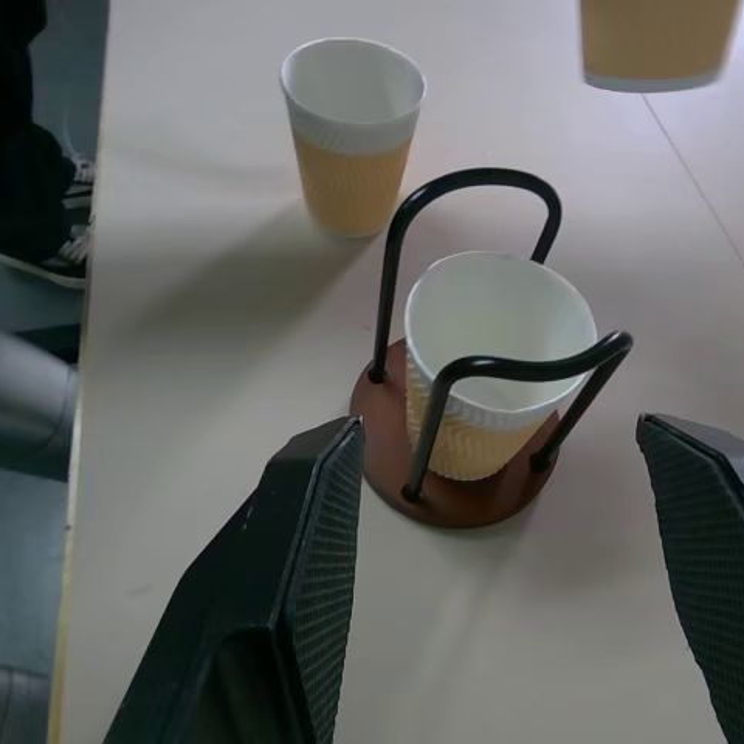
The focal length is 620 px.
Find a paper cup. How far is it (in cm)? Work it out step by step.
Location: (354, 92)
Edges: (352, 39), (352, 236)
Apparent size = 236 - 39 = 197 px
Actual size ~ 10.5 cm
Depth = focal length * actual size / apparent size = 620 * 10.5 / 197 = 33.0 cm
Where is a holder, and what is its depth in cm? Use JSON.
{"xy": [433, 499], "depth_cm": 28.2}
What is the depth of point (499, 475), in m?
0.29
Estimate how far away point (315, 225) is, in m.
0.37
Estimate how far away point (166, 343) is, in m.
0.31
